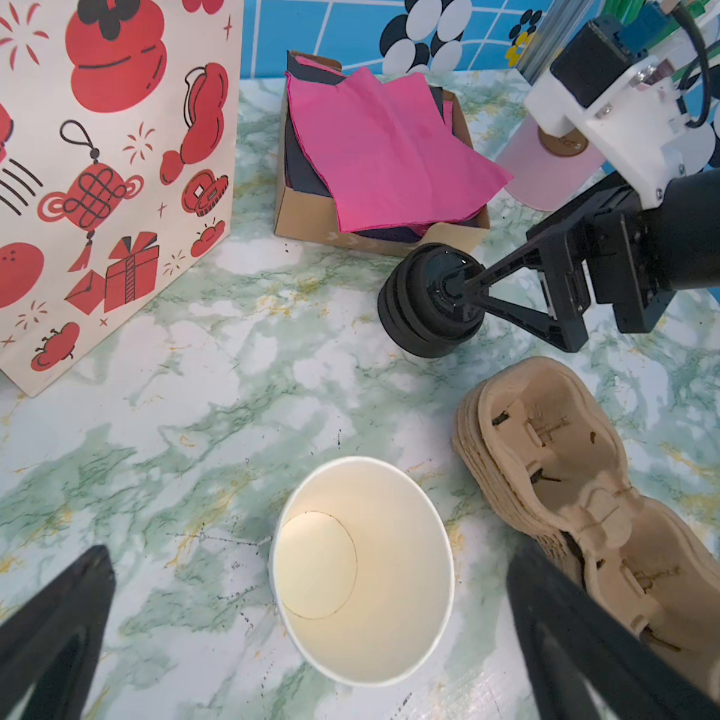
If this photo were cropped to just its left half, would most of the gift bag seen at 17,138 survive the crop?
yes
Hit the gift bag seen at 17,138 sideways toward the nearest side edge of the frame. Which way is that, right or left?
left
